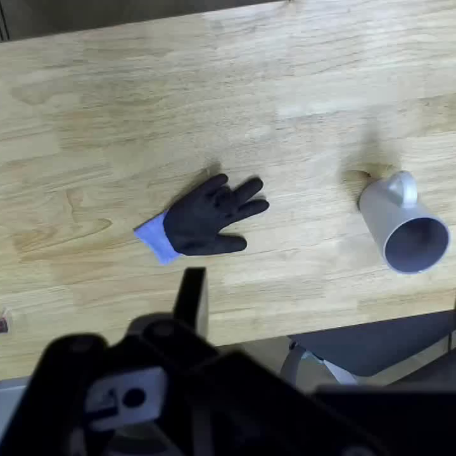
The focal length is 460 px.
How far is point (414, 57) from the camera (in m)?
0.579
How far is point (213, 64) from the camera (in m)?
0.563
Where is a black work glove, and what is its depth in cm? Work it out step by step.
Location: (212, 206)
Edge pixels: (163, 220), (266, 208)
Apparent size = √((266 - 163)² + (220 - 208)²) = 104 px
True size ≈ 14.6 cm
Depth = focal length × true size / apparent size = 460 × 14.6 / 104 = 64.6 cm
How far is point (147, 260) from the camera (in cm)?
69.6
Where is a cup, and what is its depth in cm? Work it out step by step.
Location: (418, 246)
Edge pixels: (384, 180), (427, 268)
Apparent size = √((427 - 384)² + (268 - 180)²) = 98 px
True size ≈ 12.8 cm
Depth = focal length × true size / apparent size = 460 × 12.8 / 98 = 60.1 cm
